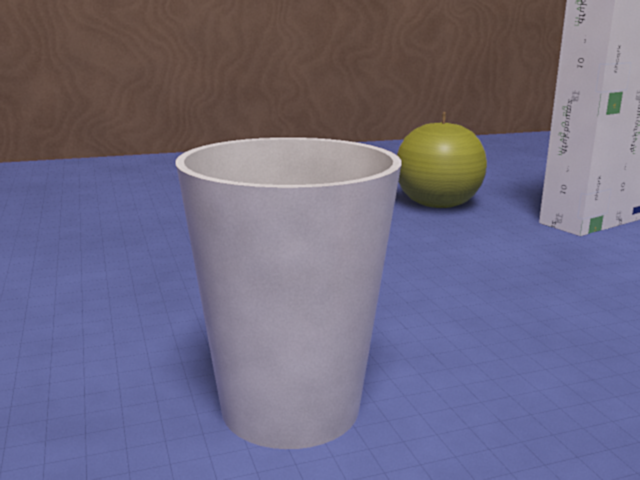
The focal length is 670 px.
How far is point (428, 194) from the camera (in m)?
0.575
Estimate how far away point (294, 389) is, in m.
0.261
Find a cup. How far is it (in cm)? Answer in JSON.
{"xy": [289, 278], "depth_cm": 23.9}
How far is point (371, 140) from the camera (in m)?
0.895
